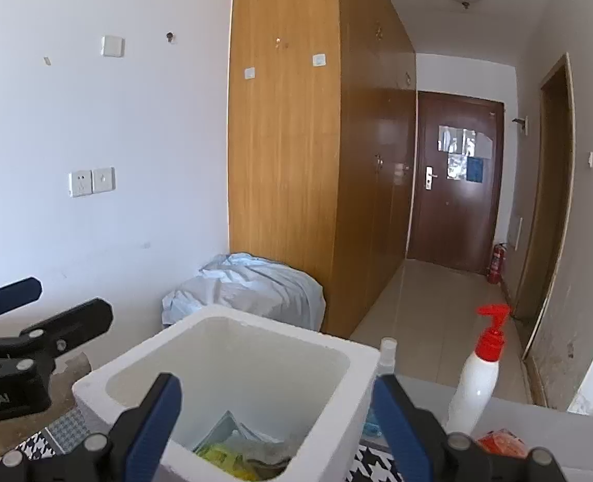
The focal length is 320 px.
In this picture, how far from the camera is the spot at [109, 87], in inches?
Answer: 36.0
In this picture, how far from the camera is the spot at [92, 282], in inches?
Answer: 38.5
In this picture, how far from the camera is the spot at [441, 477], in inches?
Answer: 2.4
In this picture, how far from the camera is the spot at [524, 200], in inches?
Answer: 96.4
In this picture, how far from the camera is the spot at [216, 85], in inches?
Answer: 55.0
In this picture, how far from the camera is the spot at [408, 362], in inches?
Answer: 66.2
